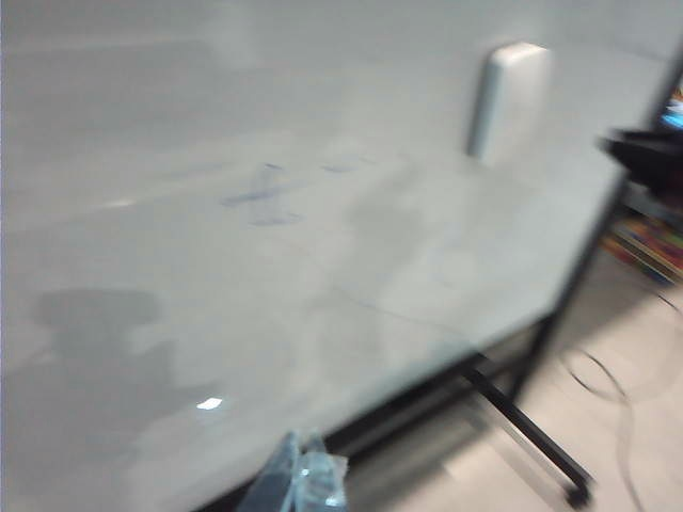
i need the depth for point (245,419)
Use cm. 60.8 centimeters
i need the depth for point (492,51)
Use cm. 49.8 centimeters
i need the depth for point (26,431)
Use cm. 41.9 centimeters
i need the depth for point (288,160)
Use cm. 42.7 centimeters
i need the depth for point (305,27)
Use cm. 36.8 centimeters
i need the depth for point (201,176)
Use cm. 38.7 centimeters
